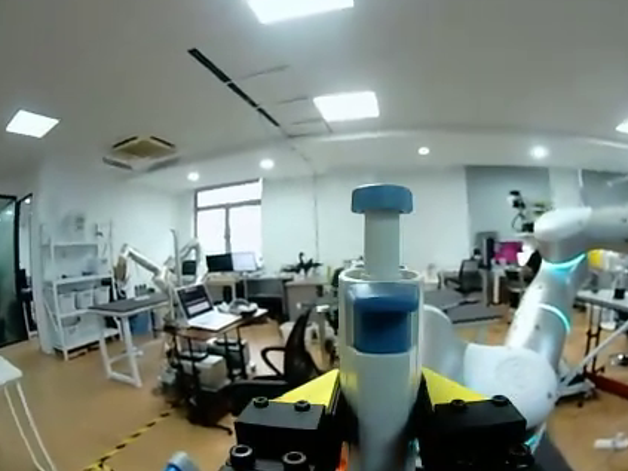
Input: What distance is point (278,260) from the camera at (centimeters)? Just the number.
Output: 562.7
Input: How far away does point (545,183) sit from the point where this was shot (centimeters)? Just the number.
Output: 458.6
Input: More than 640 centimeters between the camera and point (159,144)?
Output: No.
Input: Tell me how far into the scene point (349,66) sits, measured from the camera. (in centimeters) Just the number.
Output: 228.9
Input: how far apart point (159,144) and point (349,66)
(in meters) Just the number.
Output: 2.657
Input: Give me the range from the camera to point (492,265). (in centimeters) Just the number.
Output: 445.1
